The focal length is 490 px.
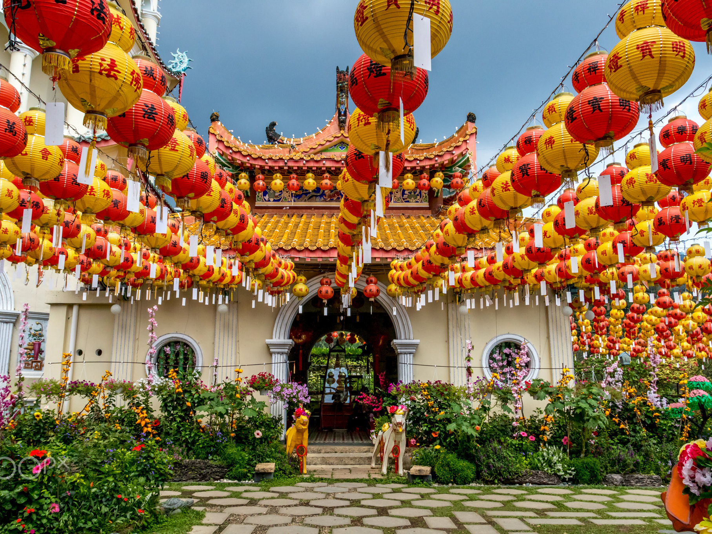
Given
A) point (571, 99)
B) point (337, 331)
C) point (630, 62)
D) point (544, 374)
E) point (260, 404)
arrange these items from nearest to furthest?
point (630, 62) < point (571, 99) < point (260, 404) < point (544, 374) < point (337, 331)

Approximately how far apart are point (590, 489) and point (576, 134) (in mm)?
6462

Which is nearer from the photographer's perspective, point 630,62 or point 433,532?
point 630,62

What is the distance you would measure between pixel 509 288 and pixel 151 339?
778 centimetres

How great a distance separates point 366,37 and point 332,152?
971cm

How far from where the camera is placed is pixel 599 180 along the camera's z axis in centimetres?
393

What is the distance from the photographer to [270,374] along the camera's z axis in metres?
9.71

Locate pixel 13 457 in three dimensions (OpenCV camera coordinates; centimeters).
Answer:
(-320, 178, 453)

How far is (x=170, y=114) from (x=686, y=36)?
3406 millimetres

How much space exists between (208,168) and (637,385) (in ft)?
44.2

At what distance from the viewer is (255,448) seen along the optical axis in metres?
8.89

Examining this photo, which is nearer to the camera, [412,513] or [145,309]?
[412,513]

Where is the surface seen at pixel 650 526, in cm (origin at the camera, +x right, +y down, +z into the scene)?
(337, 297, 571)

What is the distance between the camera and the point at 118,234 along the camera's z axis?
8.21 metres

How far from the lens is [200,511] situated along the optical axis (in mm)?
6013

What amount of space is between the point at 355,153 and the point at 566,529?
473 centimetres

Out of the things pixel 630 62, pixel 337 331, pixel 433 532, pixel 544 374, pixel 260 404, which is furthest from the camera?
pixel 337 331

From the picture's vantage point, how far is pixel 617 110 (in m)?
3.64

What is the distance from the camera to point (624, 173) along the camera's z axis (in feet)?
17.1

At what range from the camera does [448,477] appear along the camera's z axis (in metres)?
8.10

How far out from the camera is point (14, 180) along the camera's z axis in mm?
5562

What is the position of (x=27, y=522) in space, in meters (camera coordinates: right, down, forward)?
(-2.87, 2.23, 4.23)

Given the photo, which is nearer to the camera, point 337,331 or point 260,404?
point 260,404
